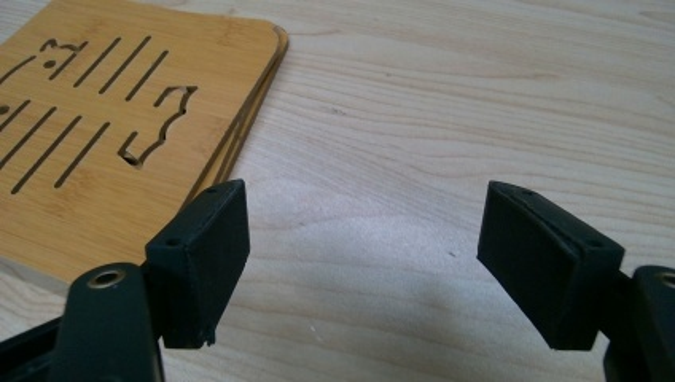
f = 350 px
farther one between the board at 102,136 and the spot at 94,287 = the board at 102,136
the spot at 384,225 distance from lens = 5 inches
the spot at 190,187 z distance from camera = 5 inches
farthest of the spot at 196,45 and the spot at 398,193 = the spot at 196,45
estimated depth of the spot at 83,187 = 6 inches
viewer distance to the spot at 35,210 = 5 inches
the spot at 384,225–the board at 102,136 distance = 5 inches
